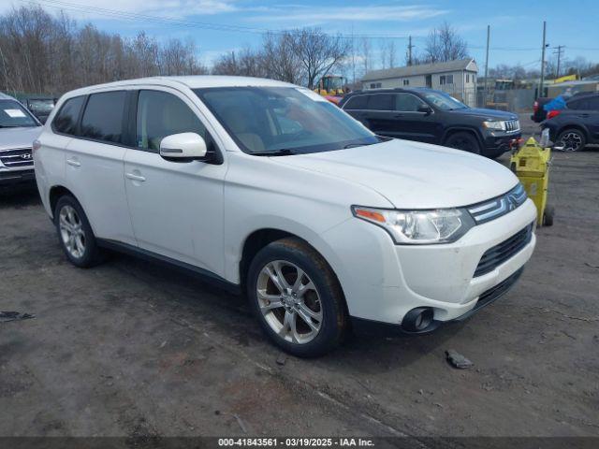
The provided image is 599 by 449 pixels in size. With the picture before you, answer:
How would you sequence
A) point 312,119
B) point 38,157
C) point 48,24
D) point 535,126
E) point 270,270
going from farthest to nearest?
1. point 48,24
2. point 535,126
3. point 38,157
4. point 312,119
5. point 270,270

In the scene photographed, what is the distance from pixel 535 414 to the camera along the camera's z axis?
2811mm

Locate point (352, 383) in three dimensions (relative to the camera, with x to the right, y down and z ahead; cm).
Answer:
(33, 98, 316)

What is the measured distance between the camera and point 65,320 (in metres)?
4.17

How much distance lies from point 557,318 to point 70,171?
455cm

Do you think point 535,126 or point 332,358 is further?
point 535,126

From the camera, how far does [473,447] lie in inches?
101

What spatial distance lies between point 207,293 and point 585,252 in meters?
4.04

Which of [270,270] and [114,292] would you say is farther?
[114,292]

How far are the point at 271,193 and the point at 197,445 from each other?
1.52 m

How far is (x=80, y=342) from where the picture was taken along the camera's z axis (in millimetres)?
3773

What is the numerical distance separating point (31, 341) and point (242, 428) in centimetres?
202

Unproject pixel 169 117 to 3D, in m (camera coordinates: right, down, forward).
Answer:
(-1.04, -0.86, 4.09)

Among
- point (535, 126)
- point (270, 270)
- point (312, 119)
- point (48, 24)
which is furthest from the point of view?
point (48, 24)

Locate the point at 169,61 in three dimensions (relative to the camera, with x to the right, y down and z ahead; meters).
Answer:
(-13.01, -16.40, 51.16)

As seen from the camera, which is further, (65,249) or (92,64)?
(92,64)

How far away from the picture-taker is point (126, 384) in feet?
10.5

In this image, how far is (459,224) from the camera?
114 inches

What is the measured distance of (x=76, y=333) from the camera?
3928 mm

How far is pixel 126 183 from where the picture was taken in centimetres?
430

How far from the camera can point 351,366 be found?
11.0 feet

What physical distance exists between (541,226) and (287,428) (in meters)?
5.11

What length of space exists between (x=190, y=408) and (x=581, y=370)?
244 centimetres
